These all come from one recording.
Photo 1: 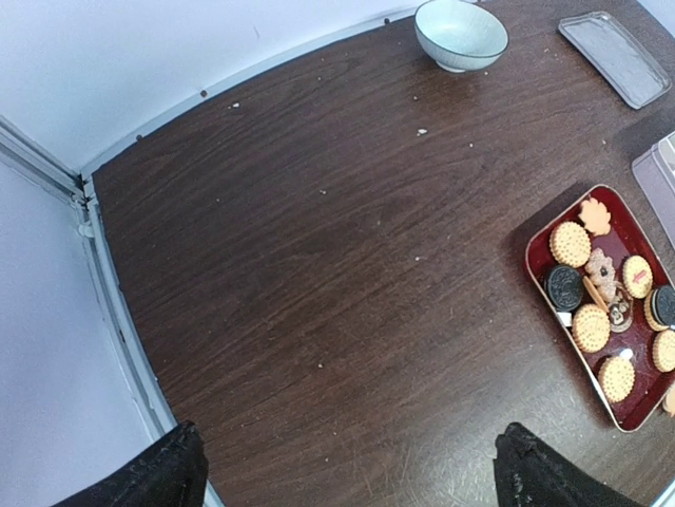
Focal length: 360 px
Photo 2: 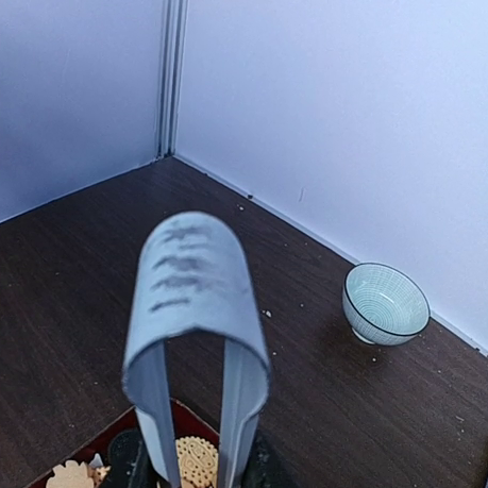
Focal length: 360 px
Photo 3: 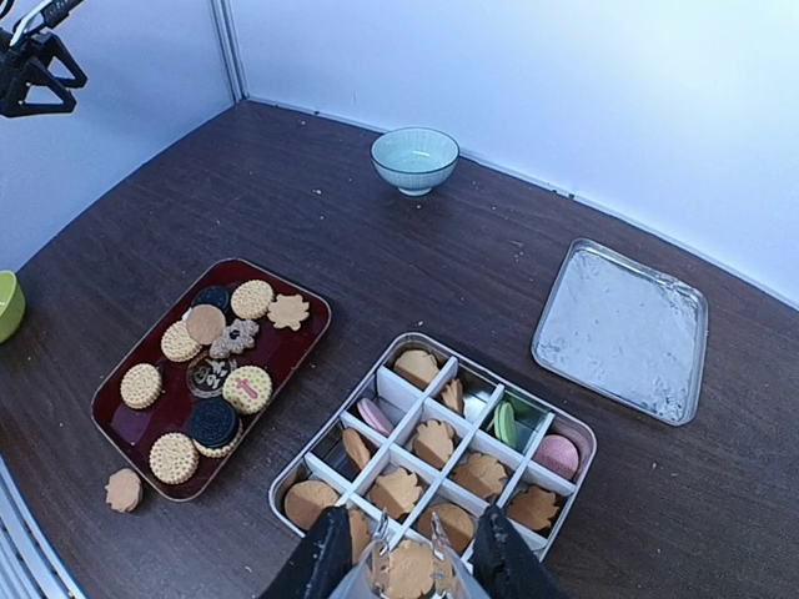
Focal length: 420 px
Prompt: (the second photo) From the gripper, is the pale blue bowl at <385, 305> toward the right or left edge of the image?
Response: right

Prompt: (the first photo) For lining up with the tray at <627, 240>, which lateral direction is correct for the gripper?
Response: right

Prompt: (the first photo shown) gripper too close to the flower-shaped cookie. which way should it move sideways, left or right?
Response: left

